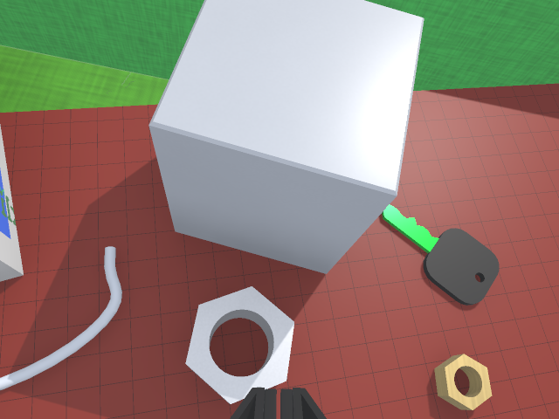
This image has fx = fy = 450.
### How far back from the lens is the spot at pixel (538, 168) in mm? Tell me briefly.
Somewhere near 206 mm.

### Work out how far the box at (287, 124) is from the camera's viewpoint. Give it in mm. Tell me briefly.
Estimated at 108 mm.

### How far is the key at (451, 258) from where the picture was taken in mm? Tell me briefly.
Looks like 180 mm.

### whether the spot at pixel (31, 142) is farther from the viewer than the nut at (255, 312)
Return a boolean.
true

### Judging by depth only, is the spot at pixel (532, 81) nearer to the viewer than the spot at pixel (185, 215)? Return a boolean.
false

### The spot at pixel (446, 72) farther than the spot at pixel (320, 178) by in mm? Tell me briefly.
The spot at pixel (446, 72) sits 540 mm further back.

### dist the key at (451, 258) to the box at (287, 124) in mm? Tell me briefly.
Approximately 106 mm.

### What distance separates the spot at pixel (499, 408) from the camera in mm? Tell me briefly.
About 162 mm.

